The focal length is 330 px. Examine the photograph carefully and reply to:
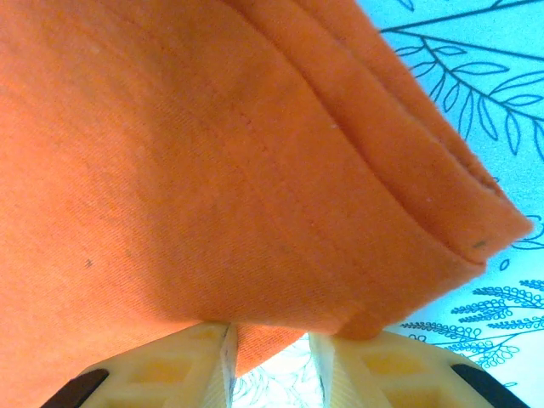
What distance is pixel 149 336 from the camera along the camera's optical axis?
0.318 feet

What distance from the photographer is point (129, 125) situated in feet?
0.236

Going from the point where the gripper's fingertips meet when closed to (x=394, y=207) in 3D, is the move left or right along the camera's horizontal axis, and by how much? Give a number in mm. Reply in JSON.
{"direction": "right", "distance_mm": 24}

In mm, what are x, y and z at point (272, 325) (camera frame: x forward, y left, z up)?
(86, 1, -32)

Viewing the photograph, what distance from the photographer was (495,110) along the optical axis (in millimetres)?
60

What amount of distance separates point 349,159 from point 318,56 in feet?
0.067

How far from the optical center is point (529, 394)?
0.087m

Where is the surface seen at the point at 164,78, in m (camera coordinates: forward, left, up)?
(0.068, 0.023, 0.026)

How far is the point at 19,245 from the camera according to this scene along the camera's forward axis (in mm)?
91

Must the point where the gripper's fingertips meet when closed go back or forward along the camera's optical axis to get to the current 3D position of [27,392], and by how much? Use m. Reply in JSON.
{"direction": "forward", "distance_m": 0.026}

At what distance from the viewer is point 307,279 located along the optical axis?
77mm

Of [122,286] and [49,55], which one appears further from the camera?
[122,286]

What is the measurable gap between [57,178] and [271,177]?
0.174ft

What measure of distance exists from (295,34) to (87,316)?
96 millimetres

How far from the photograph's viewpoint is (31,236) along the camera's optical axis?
0.089 metres

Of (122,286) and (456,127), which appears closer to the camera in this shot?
(456,127)

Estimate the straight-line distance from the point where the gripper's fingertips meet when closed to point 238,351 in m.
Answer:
0.013

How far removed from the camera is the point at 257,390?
0.346ft

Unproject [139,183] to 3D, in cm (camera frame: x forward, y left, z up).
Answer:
(7.7, 3.1, 0.5)

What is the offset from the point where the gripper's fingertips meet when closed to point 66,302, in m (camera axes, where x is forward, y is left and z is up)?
(0.004, 0.062, 0.007)

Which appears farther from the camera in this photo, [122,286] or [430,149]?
[122,286]

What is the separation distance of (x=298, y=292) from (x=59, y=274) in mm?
68

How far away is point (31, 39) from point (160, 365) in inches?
2.91

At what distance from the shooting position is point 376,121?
0.206ft
